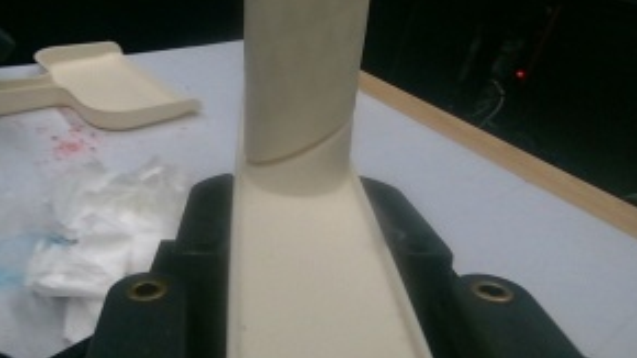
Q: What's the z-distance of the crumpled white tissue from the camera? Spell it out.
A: twenty-eight centimetres
